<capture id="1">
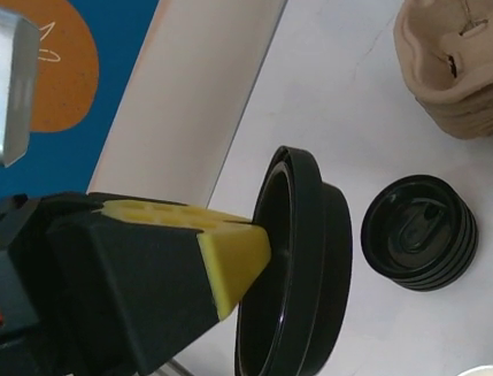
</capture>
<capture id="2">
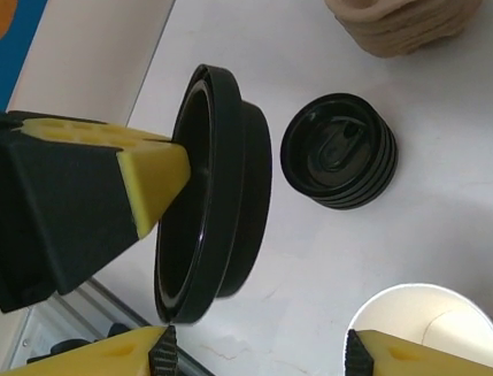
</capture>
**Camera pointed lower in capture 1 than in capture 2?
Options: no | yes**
no

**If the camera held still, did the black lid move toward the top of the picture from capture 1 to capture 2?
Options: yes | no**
yes

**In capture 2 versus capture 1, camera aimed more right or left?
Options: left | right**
right

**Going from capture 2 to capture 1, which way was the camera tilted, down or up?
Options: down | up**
up

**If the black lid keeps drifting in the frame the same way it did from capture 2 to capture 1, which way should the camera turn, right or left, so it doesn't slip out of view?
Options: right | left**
right

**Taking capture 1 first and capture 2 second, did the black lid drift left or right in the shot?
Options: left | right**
left

